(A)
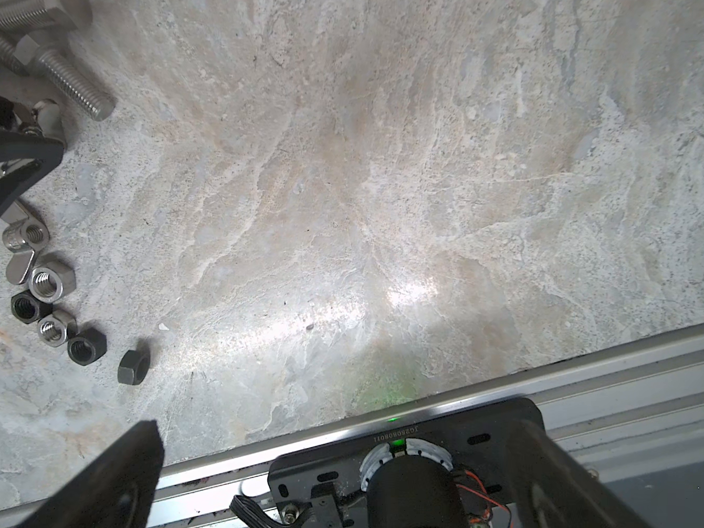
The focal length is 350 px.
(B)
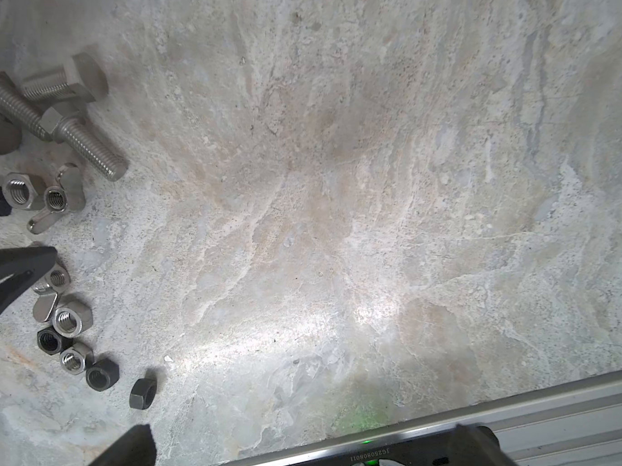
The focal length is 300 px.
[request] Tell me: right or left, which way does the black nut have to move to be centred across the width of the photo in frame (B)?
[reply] Right.
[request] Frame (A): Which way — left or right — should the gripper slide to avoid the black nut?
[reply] Right.
